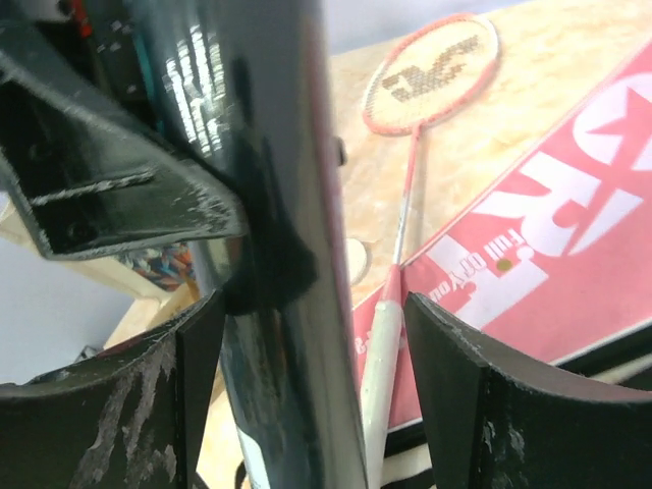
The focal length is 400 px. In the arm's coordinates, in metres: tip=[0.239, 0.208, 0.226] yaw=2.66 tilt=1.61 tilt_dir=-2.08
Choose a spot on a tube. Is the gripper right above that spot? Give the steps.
Tube: at (275, 204)
Where the gripper would land: (315, 302)
Gap right in the picture ≈ 0.010 m (measured in the arm's xy plane; from this camera angle, the point appears left of the landing spot)
Gap up in the picture ≈ 0.013 m
Picture right, in the arm's axes = (cos(yaw), sin(yaw)) = (cos(2.66), sin(2.66)) = (-0.886, 0.463)
Picture up, in the arm's axes = (-sin(yaw), cos(yaw)) = (-0.463, -0.886)
Move = gap right · picture right + gap up · picture up = 0.010 · (-0.886, 0.463) + 0.013 · (-0.463, -0.886) = (-0.015, -0.007) m
Goal = tip + move = (0.239, 0.208) + (-0.015, -0.007) = (0.224, 0.201) m
Length of the move = √((-0.015)² + (-0.007)²) = 0.017 m
Lined up (within 0.02 m)? 0.017 < 0.02, so yes
